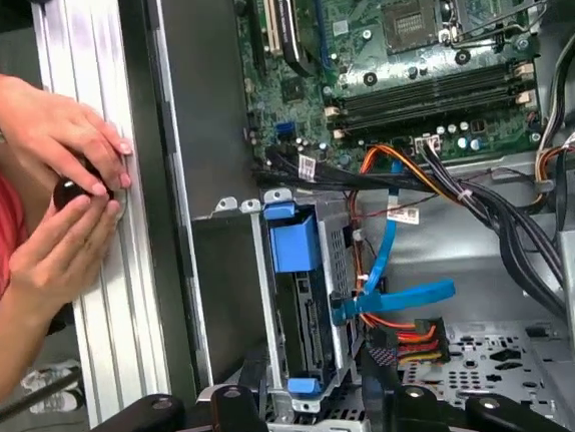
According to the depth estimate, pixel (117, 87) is 46.3 cm from the camera.
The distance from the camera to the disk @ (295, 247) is 23.0 cm.
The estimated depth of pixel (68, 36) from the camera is 48.8 cm.
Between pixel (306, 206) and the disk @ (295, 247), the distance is 2.7 cm.
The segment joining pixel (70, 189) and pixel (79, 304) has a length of 16.5 cm.
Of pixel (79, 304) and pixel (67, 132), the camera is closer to pixel (67, 132).
